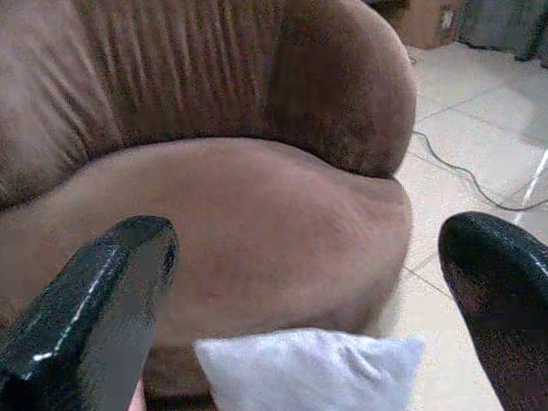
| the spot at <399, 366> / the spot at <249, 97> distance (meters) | 0.653 |
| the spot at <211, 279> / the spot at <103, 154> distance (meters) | 0.464 |
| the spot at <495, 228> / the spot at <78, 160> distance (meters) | 0.902 |
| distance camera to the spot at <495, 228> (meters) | 0.086 |
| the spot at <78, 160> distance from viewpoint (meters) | 0.867 |
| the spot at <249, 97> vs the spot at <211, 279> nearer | spot at <211, 279> |
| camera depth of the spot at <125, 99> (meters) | 0.903 |
